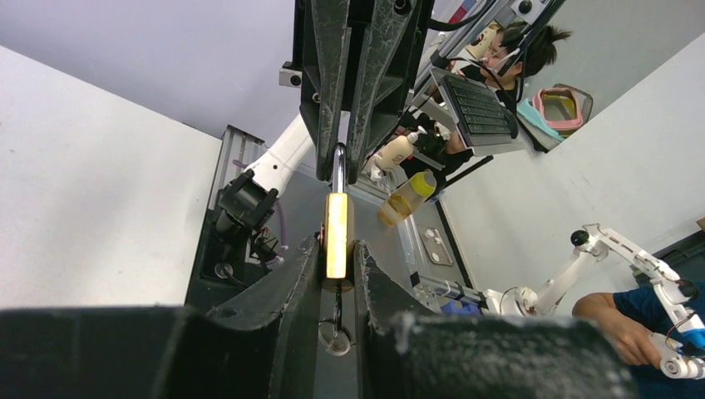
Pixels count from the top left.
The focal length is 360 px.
I want to know how far the surface at (480, 341) is from the camera. Answer in inches. Just the number.
1.2
Which is the closer of the two, the surface at (395, 341) or the surface at (514, 238)?
surface at (395, 341)
Depth to the surface at (204, 199), please. Answer in inches. Just the number.
26.2
Length of the straight line joining the surface at (480, 341) and the surface at (590, 262) (inches)? Just the number.
40.9
